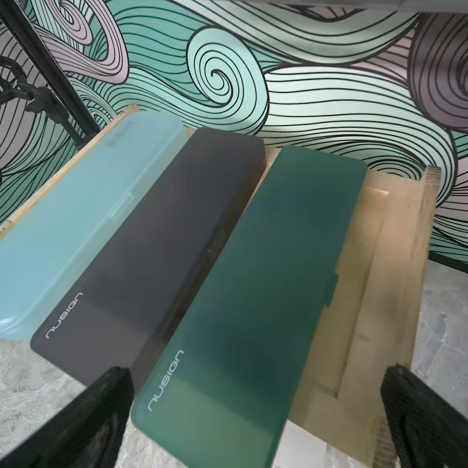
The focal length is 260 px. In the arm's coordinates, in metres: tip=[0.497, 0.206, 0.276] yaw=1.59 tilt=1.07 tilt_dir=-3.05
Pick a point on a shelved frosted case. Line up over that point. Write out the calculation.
Shelved frosted case: pixel (210, 408)
Going straight down, the gripper lands at: (264, 394)
Error right in the picture ≈ -0.027 m
Error up in the picture ≈ -0.005 m
Picture right, in the arm's axes = (cos(yaw), sin(yaw)) = (cos(1.59), sin(1.59)) = (-0.019, 1.000)
Picture up, in the arm's axes = (-sin(yaw), cos(yaw)) = (-1.000, -0.019)
Move = error right · picture right + error up · picture up = -0.027 · (-0.019, 1.000) + (-0.005) · (-1.000, -0.019) = (0.006, -0.027) m
New position = tip + move = (0.497, 0.206) + (0.006, -0.027) = (0.503, 0.179) m
Length of the move = √(0.006² + (-0.027)²) = 0.028 m
Lined up already (within 0.02 m)? 0.028 ≥ 0.02, so no
